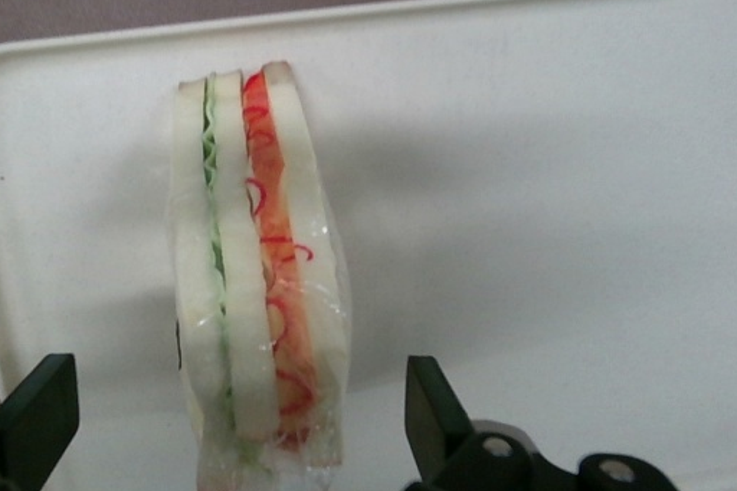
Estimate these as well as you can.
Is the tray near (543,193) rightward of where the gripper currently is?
yes
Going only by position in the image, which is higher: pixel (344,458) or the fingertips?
the fingertips
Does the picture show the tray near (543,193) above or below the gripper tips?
above
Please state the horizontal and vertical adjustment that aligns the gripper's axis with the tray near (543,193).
12.8 cm right / 3.3 cm up
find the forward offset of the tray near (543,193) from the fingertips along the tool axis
9.3 cm
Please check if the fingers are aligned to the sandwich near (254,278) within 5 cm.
yes
